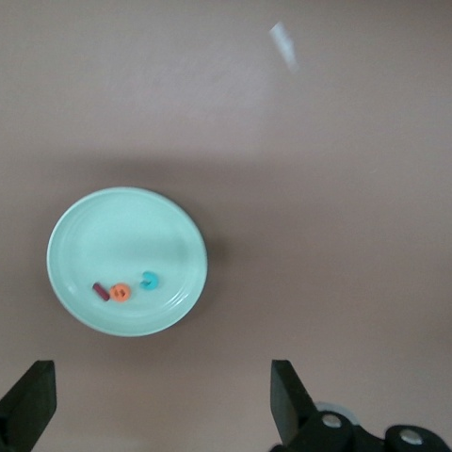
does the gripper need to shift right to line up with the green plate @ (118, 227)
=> No
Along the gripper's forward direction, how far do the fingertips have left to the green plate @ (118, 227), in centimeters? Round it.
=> 30
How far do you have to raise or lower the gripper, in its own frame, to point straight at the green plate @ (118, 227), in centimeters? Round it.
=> 4 up
